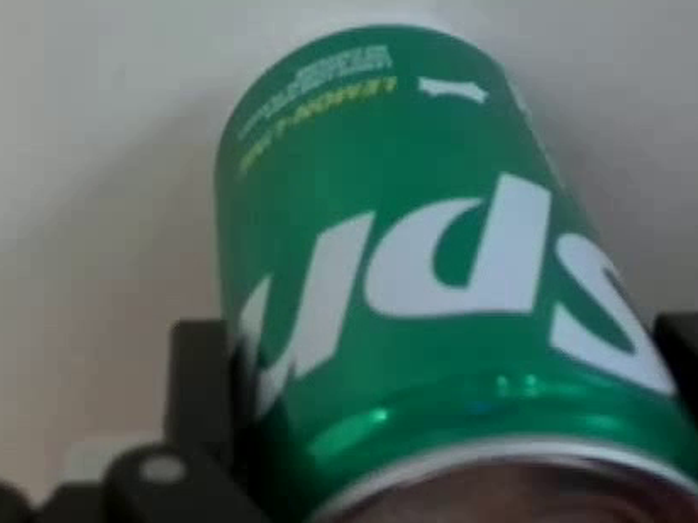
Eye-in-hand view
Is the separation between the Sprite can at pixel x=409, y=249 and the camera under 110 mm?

no

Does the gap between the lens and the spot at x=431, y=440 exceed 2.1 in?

yes

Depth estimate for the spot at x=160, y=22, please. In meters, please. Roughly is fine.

roughly 0.20 m

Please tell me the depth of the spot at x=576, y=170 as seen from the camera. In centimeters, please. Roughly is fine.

roughly 23 cm

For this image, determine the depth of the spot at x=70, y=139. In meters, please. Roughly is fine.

roughly 0.22 m

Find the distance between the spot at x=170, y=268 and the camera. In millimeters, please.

roughly 234 mm

